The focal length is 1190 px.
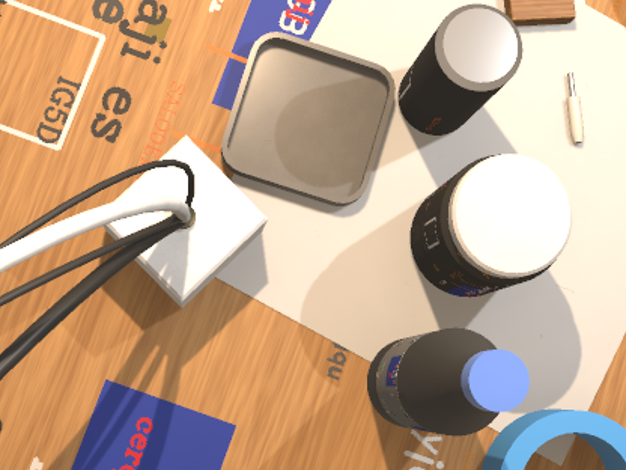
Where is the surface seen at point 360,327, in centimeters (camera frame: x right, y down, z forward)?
(3.2, 6.2, 79.9)

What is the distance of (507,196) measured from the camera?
0.692m

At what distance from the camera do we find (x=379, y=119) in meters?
0.815

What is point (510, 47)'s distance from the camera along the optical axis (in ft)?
2.278

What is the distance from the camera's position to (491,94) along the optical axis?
0.710 meters

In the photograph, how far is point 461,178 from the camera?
27.67 inches

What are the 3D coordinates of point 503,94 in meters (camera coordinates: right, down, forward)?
(0.134, -0.099, 0.831)

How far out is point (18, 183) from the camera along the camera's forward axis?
31.05 inches

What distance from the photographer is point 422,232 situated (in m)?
0.762

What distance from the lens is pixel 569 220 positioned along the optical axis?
695 millimetres

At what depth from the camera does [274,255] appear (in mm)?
799

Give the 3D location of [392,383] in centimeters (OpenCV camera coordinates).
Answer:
(4.6, 8.7, 69.6)
